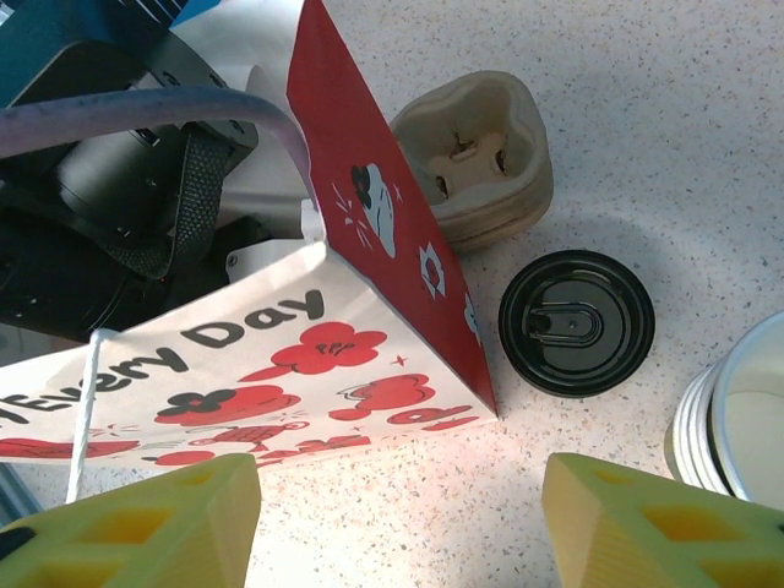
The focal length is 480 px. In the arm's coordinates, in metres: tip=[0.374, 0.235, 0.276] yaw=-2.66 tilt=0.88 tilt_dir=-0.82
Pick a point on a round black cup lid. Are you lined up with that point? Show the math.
Round black cup lid: pixel (576, 321)
Where the gripper would land if lowered vertically: (519, 484)
Gap right in the picture ≈ 0.048 m
Gap up in the picture ≈ 0.097 m
Picture right, in the arm's axes = (cos(yaw), sin(yaw)) = (cos(-2.66), sin(-2.66)) = (-0.886, -0.463)
Picture up, in the arm's axes = (-sin(yaw), cos(yaw)) = (0.463, -0.886)
Move = gap right * picture right + gap up * picture up = 0.048 * (-0.886, -0.463) + 0.097 * (0.463, -0.886) = (0.002, -0.108) m
New position = tip + move = (0.374, 0.235) + (0.002, -0.108) = (0.376, 0.127) m
Length of the move = sqrt(0.002^2 + (-0.108)^2) = 0.108 m
Lined up (within 0.02 m)? 0.108 >= 0.02, so no
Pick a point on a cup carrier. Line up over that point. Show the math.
Cup carrier: pixel (472, 153)
Where the gripper would land if lowered vertically: (519, 484)
Gap right in the picture ≈ -0.007 m
Gap up in the picture ≈ 0.229 m
Picture right, in the arm's axes = (cos(yaw), sin(yaw)) = (cos(-2.66), sin(-2.66)) = (-0.886, -0.463)
Picture up, in the arm's axes = (-sin(yaw), cos(yaw)) = (0.463, -0.886)
Move = gap right * picture right + gap up * picture up = -0.007 * (-0.886, -0.463) + 0.229 * (0.463, -0.886) = (0.112, -0.200) m
New position = tip + move = (0.374, 0.235) + (0.112, -0.200) = (0.486, 0.035) m
Length of the move = sqrt(0.112^2 + (-0.200)^2) = 0.229 m
Already lined up (within 0.02 m)? 0.229 >= 0.02, so no
